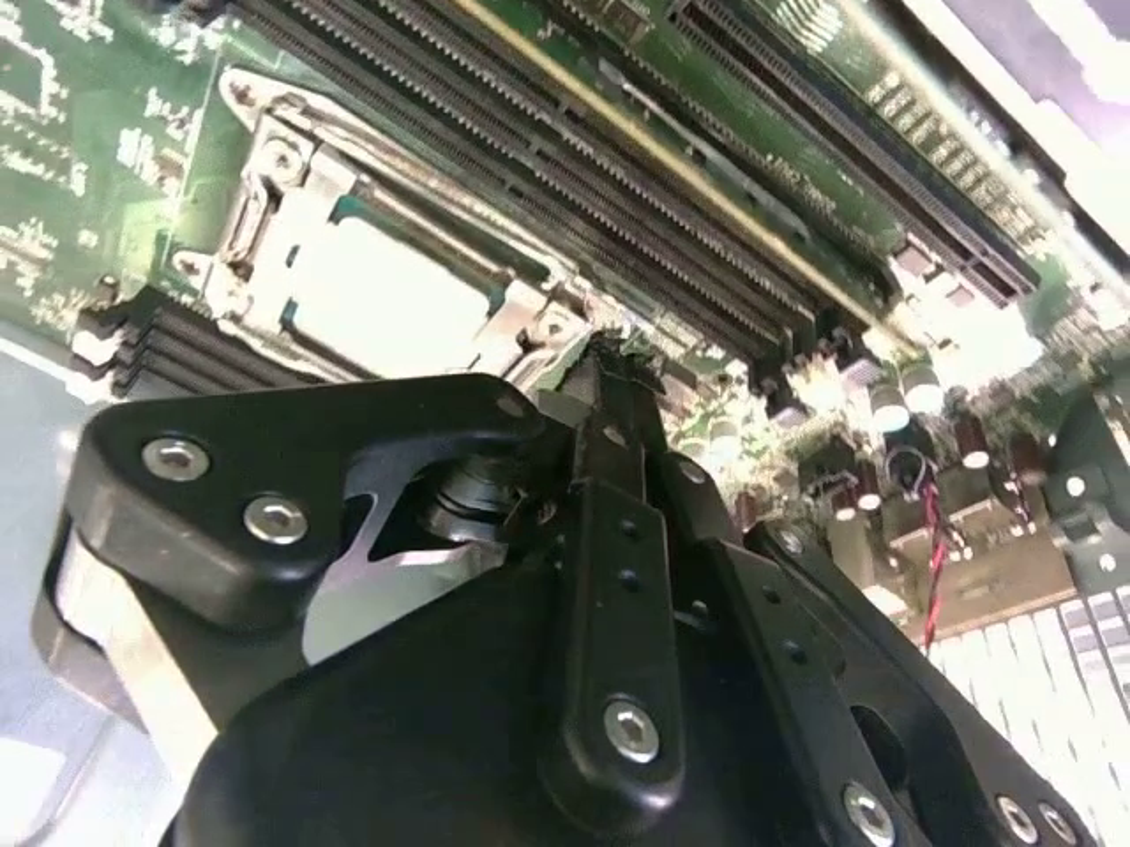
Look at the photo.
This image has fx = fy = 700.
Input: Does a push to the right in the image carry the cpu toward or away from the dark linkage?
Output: Toward.
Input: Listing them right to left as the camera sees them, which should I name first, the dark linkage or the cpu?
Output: The dark linkage.
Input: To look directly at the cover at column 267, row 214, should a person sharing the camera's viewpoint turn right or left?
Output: Left.
